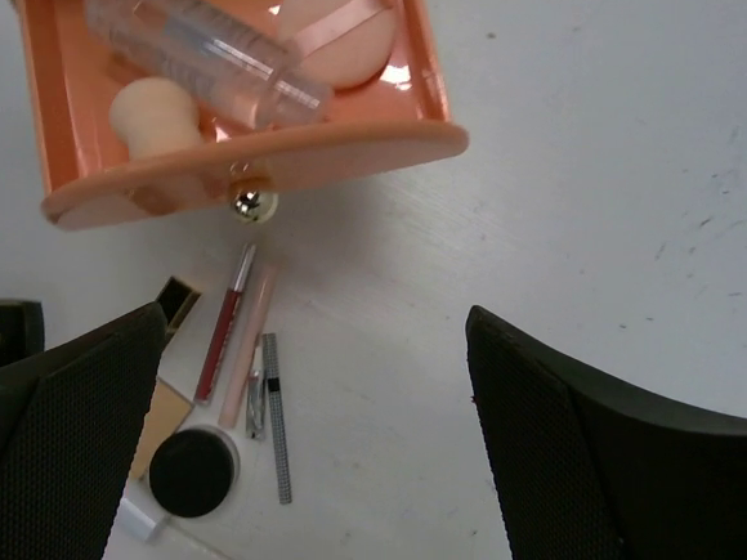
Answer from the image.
Q1. What is the forward (approach-axis) distance from the jaw tips to the red pencil? [millimeters]
A1. 138mm.

Q2. Depth to the compact seen at (193, 470), please. [millimeters]
A2. 369mm.

Q3. Operator check: the compact seen at (193, 470) left or right of TCP?
A3. Left.

Q4. left or right of the jaws: the red pencil
A4. Left.

